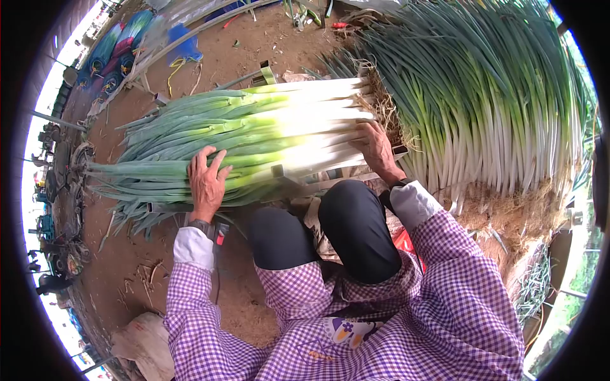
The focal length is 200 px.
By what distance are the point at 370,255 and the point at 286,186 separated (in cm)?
36.5

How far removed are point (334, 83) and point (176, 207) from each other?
1.922ft

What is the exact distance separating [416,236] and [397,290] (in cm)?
11.8

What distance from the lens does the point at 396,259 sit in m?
0.336

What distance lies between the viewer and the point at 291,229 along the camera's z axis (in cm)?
32.9

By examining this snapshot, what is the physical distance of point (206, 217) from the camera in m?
0.371

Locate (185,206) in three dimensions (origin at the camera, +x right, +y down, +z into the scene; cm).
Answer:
(-37.2, 6.6, 49.0)

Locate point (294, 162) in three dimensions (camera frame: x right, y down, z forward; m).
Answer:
(-0.040, -0.050, 0.462)

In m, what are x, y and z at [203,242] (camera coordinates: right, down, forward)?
(-0.206, 0.113, 0.323)

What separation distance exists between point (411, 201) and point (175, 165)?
0.521 metres

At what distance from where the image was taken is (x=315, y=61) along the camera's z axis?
2.919ft

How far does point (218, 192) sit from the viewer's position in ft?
1.284

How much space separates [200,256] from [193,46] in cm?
134.8

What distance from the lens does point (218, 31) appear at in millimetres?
996

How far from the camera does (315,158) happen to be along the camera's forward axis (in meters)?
0.465

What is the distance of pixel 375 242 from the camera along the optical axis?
0.305 meters

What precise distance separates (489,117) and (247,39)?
137.2 centimetres

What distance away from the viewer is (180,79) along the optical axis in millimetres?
970
